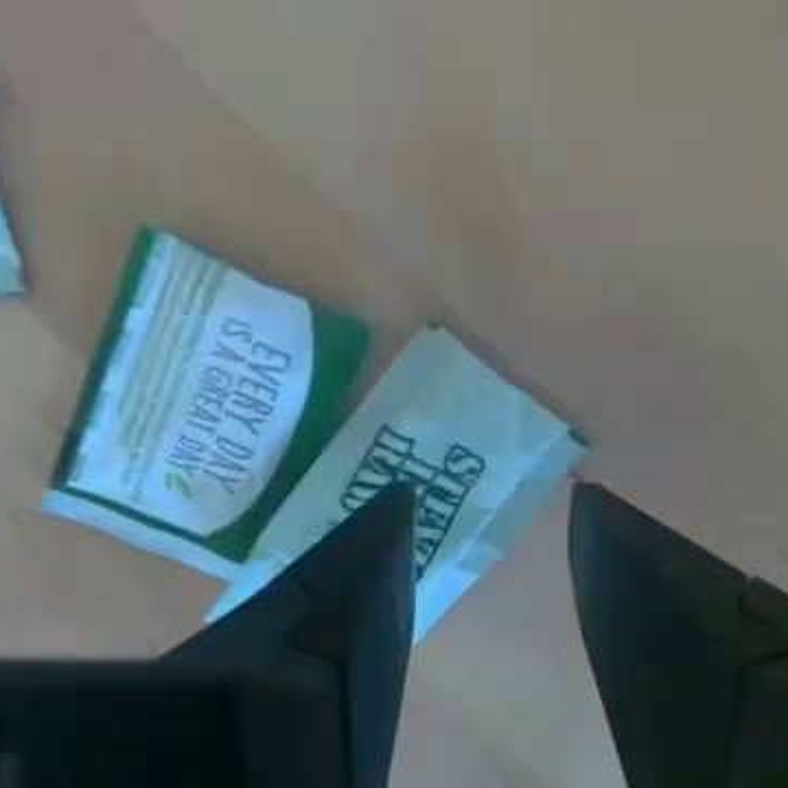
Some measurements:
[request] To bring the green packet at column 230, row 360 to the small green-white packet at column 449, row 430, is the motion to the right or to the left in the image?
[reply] right
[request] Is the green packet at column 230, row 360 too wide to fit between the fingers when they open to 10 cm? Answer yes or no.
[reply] no
